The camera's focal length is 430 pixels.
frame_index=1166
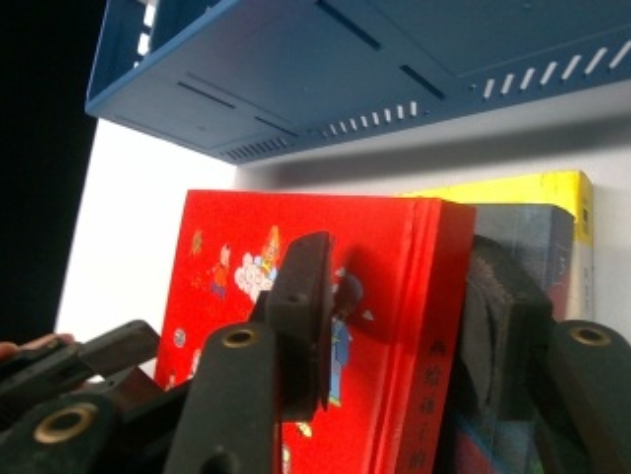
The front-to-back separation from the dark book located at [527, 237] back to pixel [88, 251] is 0.391 m.
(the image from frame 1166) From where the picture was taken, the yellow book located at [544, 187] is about 0.116 m away.
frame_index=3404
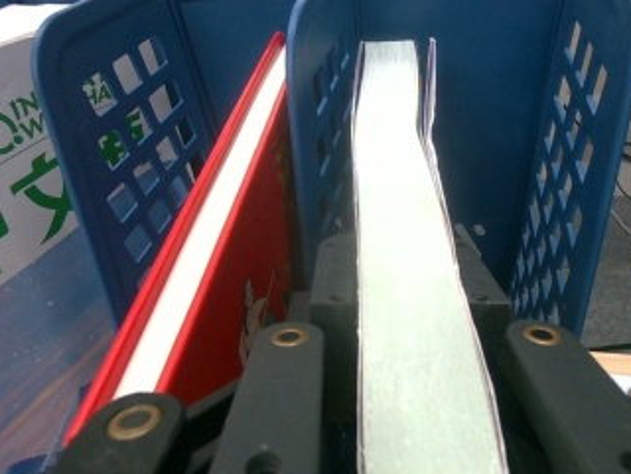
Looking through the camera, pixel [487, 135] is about 0.198 m away.
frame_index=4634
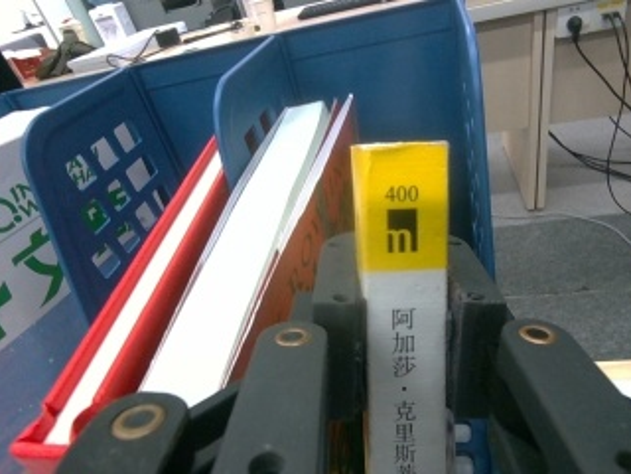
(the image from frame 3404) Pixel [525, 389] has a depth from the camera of 0.060 m.
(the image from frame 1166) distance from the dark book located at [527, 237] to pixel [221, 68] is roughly 0.116 m
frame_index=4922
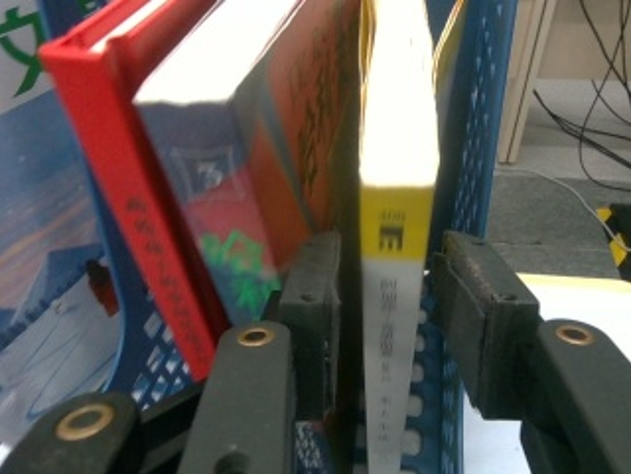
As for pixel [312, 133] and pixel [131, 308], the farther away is pixel [131, 308].
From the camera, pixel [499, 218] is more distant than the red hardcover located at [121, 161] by 1.270 m.
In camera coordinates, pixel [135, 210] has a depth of 0.091 m.
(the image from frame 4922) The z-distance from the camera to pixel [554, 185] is 1.441 m.
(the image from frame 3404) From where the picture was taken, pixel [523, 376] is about 0.060 m away.
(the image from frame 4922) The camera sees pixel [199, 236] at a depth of 0.089 m.
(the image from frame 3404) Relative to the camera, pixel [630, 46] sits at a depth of 0.091 m.
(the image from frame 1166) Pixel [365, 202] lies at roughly 0.097 m from the camera.
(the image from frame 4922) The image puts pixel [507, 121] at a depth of 1.491 m.
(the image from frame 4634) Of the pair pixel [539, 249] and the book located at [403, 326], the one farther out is pixel [539, 249].
